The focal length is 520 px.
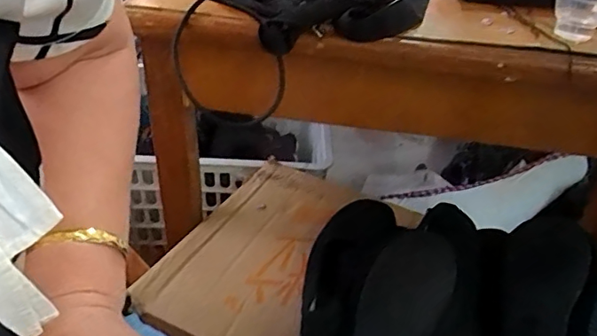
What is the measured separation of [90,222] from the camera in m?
0.323

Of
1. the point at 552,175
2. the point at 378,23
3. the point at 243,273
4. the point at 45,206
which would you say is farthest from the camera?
the point at 552,175

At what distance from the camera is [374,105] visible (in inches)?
22.68

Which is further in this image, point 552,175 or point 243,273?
point 552,175

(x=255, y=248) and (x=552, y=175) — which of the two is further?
(x=552, y=175)

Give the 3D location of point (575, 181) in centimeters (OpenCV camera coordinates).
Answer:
(55.1, 2.6, 101.3)

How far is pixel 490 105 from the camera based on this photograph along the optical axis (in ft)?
1.777

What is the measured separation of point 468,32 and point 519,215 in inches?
23.42

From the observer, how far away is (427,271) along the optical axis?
1.756ft

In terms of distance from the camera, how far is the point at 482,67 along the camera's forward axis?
51.0cm

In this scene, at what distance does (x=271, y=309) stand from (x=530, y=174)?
69.4cm

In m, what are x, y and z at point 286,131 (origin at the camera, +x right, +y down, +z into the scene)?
(-0.025, -0.082, 1.174)

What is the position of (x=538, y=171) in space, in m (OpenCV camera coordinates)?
(0.489, 0.007, 1.041)

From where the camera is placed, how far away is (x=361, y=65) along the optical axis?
0.547 metres

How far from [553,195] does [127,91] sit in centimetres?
91.2

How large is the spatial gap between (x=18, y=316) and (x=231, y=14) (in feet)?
1.272

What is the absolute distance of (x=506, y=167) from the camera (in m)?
1.063

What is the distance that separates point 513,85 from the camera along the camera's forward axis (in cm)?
51.8

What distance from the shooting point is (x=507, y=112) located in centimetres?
54.6

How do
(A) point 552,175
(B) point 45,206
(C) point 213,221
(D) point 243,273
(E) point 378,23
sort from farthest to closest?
(A) point 552,175 > (C) point 213,221 > (D) point 243,273 > (E) point 378,23 > (B) point 45,206

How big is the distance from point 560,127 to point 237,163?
0.497 m

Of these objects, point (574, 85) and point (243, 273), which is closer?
point (574, 85)

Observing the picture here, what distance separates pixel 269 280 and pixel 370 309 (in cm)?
17.4
